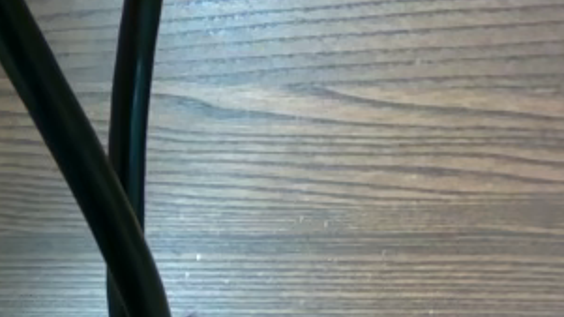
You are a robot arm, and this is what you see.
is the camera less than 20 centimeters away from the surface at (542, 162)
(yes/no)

no

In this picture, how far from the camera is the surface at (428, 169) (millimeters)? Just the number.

319

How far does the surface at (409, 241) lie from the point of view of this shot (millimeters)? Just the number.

326

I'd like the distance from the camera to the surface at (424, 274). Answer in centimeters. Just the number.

33.4

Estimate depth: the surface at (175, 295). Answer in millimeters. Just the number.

298

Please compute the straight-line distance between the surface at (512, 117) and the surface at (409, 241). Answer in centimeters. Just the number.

7.8

